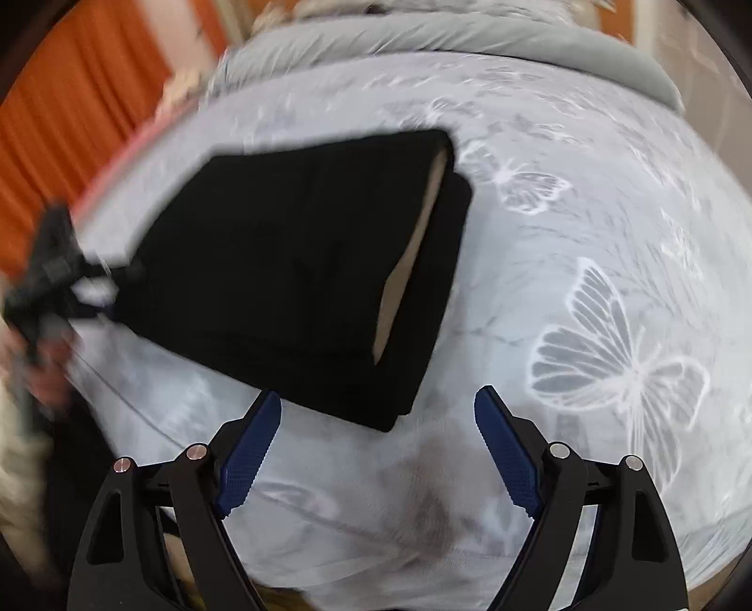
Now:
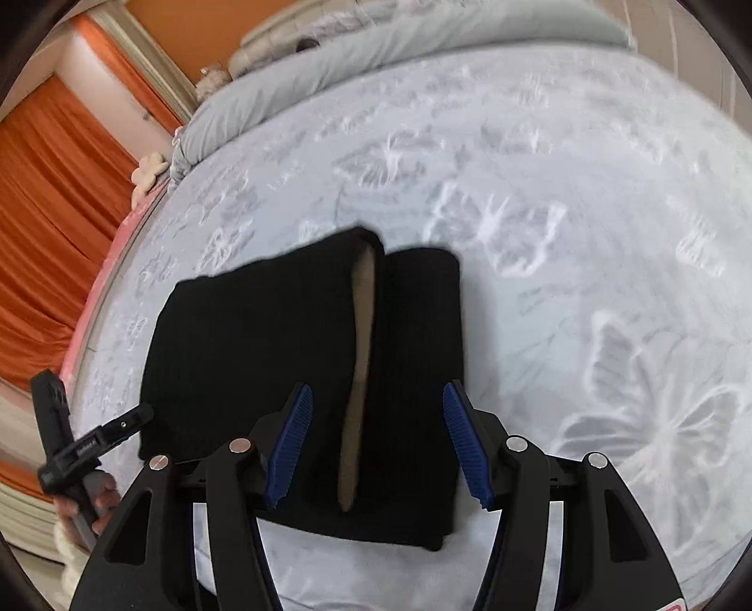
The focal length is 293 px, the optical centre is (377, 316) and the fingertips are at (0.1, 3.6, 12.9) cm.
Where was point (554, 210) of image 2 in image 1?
[562, 182]
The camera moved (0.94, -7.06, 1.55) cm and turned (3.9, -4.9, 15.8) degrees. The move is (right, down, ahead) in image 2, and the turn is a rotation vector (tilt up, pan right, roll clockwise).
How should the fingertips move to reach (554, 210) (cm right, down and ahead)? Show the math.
Match in image 1: (562, 182)
Lens distortion: too large to triangulate
Depth ~ 19.1 cm
Right of the camera ~ 14.2 cm
Down from the camera ~ -8.5 cm
From the fingertips = (right, down, depth) - fingertips = (14.2, -8.5, 19.1) - (0.1, 3.6, 12.9) = (14.1, -12.1, 6.2) cm
Would the fingertips close on that exact spot? no
